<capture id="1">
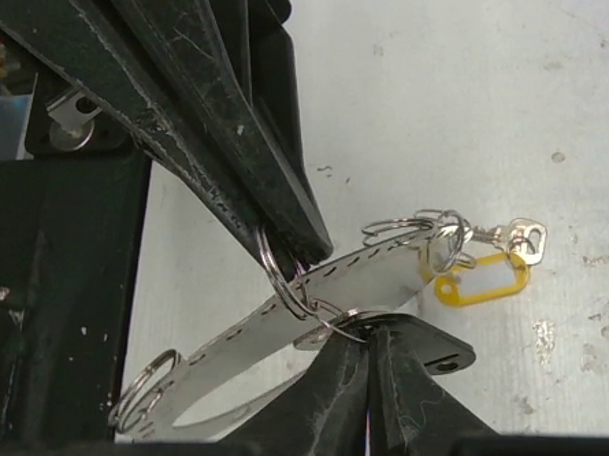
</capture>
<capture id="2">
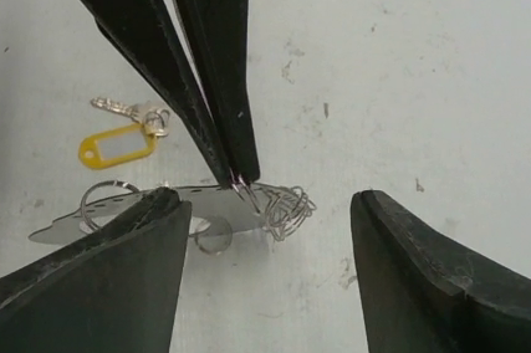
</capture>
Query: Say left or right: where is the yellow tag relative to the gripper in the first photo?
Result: right
